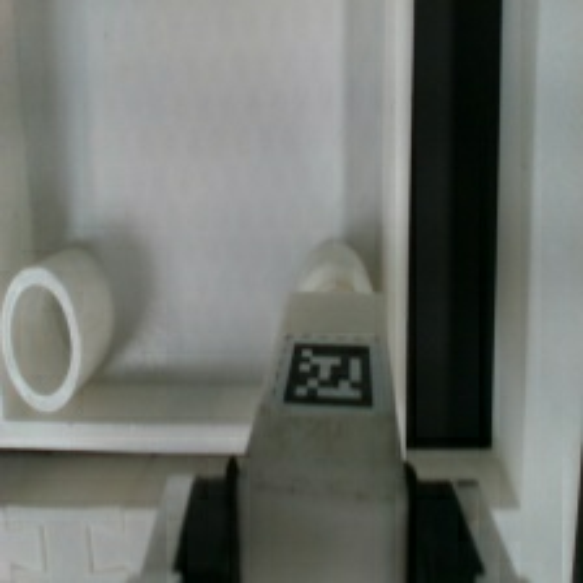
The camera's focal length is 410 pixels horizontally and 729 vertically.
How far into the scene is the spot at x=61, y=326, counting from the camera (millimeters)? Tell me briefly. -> 190 millimeters, roughly.
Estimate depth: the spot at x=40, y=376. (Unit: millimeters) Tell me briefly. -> About 180 millimeters from the camera.
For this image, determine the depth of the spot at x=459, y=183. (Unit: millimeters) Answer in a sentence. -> I'd say 166 millimeters.
